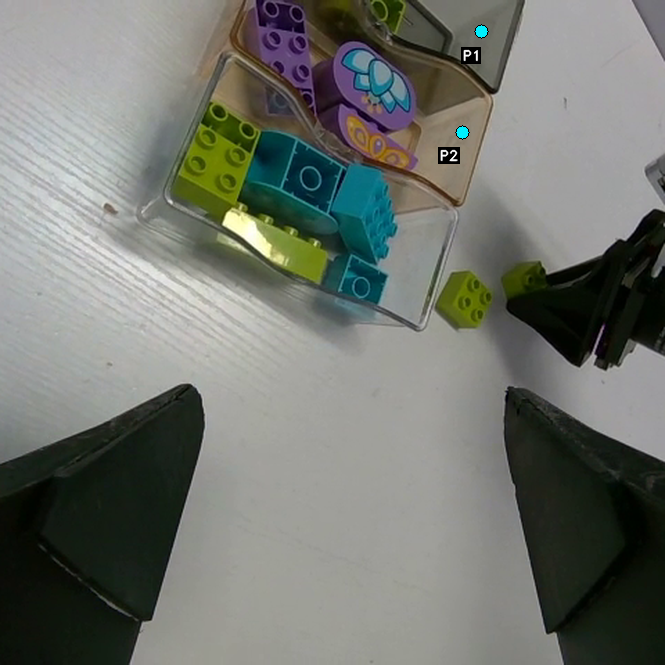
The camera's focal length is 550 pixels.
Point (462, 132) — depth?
~356 millimeters.
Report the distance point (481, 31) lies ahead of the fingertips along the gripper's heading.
~330 millimeters.
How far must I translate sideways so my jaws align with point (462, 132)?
64 millimeters to the right.
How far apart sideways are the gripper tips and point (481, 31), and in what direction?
82 millimeters to the right.
